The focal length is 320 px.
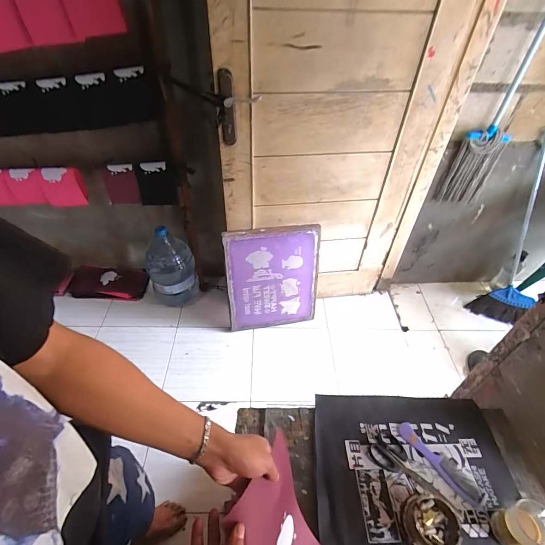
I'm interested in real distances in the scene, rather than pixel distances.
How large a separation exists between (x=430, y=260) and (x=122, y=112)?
1.686m

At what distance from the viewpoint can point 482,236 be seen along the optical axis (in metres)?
1.661

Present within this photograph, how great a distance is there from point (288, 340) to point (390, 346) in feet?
1.756

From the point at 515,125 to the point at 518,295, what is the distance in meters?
0.915

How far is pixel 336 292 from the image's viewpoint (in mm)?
1847

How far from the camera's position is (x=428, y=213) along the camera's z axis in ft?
5.195

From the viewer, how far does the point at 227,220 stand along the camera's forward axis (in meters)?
1.414

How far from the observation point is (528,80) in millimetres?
1143

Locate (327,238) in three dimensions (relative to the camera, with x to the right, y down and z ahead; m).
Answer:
(0.266, -0.167, 1.563)

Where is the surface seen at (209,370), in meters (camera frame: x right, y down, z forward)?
(-0.303, 0.475, 1.559)

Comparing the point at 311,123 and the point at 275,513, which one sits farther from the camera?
the point at 311,123

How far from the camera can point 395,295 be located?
1.907 meters

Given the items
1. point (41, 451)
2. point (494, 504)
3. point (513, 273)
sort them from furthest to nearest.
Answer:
point (513, 273)
point (494, 504)
point (41, 451)

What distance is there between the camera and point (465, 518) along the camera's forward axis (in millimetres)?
630

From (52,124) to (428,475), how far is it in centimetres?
160.9

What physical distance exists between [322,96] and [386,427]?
3.281 ft

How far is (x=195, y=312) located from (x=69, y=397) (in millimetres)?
1445

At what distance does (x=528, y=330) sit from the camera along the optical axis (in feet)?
2.536

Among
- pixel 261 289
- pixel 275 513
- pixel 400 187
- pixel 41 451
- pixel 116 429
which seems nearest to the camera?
pixel 41 451

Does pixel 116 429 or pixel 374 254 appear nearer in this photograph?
pixel 116 429

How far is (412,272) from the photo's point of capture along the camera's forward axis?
6.371ft

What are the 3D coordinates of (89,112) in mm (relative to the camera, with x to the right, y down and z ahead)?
(-675, -591, 1187)

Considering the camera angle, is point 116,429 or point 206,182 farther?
point 206,182
